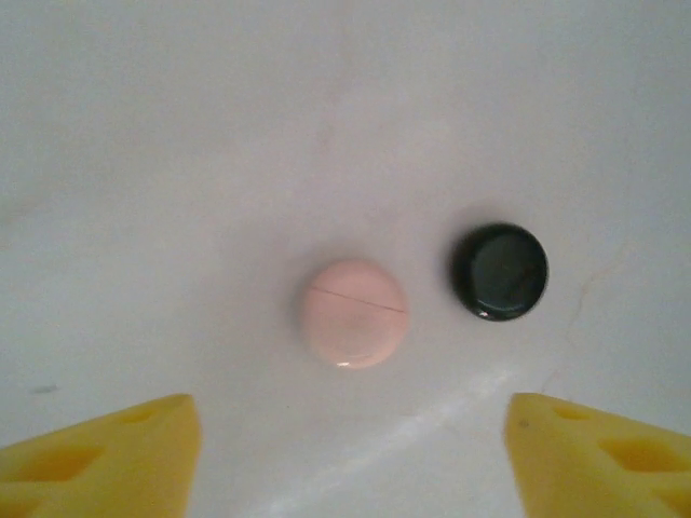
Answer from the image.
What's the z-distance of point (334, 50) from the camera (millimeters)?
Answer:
Roughly 201 mm.
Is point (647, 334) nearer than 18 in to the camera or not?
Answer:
Yes.
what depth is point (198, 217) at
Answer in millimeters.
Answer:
It's roughly 191 mm from the lens.
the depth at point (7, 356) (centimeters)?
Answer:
Point (7, 356) sits about 17.6 cm away.
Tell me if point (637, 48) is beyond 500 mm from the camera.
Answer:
No.
